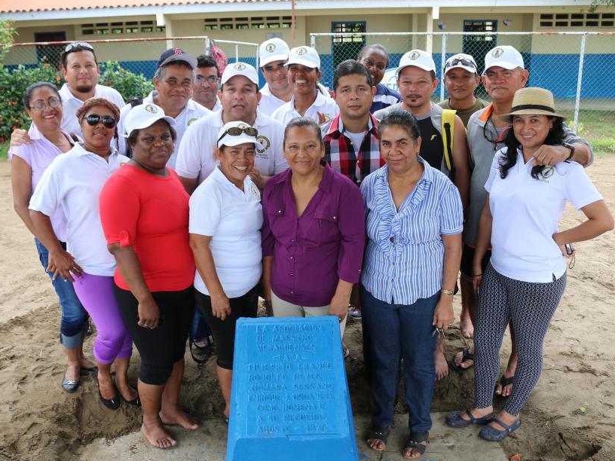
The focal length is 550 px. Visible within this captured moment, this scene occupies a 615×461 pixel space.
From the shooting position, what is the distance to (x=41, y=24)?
54.3 feet

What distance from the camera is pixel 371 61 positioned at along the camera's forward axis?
4730 millimetres

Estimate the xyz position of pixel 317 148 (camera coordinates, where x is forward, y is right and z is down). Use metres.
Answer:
(2.70, 0.05, -0.41)

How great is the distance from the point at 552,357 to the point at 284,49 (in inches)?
122

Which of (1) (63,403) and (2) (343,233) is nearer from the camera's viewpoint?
(2) (343,233)

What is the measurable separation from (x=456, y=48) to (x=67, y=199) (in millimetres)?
15867

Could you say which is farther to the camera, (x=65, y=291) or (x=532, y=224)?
(x=65, y=291)

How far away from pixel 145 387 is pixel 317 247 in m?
1.30

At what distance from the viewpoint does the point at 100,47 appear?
16.7 metres

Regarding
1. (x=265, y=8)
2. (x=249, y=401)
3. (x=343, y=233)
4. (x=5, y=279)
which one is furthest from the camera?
(x=265, y=8)

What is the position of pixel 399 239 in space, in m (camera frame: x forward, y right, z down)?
(2.78, 0.47, 0.04)

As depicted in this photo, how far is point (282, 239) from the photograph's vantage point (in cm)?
283

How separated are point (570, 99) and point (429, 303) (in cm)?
1628

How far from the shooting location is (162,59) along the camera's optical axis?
4026 mm

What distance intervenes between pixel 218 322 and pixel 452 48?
619 inches

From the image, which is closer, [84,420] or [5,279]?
[84,420]

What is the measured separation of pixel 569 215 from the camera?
7341 mm

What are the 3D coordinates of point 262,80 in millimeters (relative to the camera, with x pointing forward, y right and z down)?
(15404, -1264, -4230)

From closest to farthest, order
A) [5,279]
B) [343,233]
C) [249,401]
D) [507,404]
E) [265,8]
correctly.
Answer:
1. [249,401]
2. [343,233]
3. [507,404]
4. [5,279]
5. [265,8]

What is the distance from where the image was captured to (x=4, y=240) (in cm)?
667

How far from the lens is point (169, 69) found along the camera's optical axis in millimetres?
3627

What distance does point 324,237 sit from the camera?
2765 millimetres

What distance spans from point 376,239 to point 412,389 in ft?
3.01
